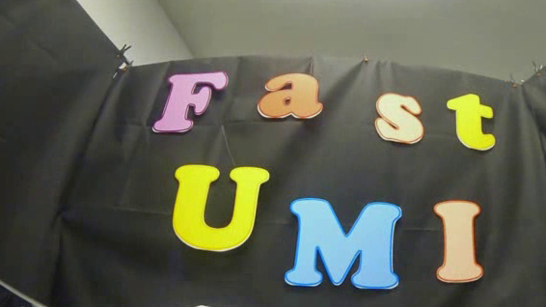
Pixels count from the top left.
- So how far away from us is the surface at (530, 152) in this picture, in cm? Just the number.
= 80
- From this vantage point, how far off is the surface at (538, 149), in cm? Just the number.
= 80
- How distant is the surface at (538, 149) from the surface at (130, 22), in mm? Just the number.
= 2679
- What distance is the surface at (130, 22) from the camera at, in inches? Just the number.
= 81
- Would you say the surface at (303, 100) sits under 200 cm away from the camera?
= Yes.
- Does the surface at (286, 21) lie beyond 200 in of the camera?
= No.
